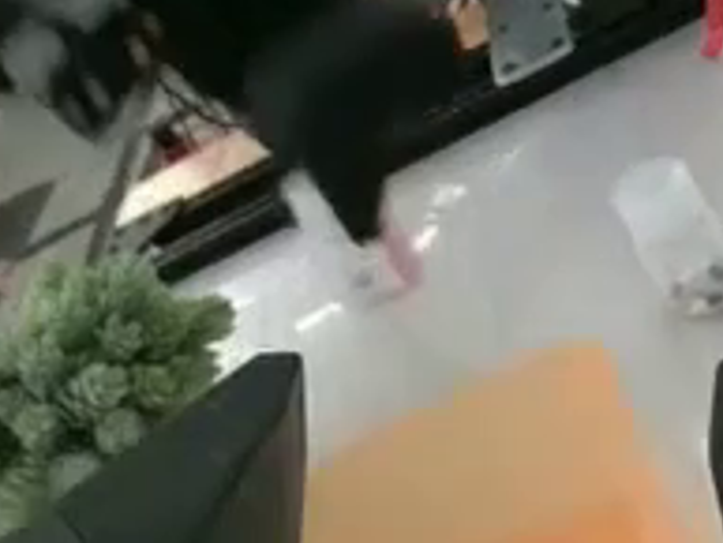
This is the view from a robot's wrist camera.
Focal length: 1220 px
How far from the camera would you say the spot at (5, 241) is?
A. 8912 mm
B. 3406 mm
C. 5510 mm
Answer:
B.
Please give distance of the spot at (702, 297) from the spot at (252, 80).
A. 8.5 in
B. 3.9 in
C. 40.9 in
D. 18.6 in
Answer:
A.
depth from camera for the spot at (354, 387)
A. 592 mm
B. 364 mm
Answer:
A.
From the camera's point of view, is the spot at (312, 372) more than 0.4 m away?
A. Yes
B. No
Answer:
A.
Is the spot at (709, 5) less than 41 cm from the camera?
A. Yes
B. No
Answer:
B.
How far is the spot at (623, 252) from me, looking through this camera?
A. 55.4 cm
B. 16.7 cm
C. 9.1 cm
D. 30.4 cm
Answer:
A.
